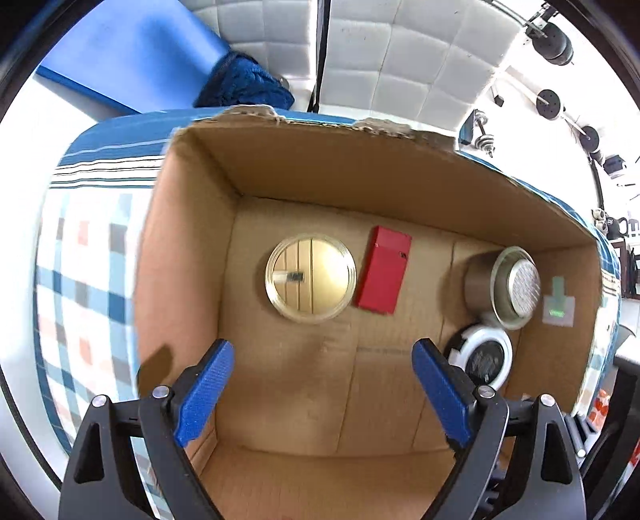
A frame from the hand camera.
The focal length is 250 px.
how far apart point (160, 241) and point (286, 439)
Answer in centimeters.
About 20 centimeters.
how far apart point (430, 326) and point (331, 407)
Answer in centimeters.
About 12 centimeters.
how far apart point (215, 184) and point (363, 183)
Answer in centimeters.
About 10 centimeters.
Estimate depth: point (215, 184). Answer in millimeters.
About 146 millimeters.
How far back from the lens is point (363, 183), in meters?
About 0.15 meters.
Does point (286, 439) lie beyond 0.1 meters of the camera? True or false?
True.
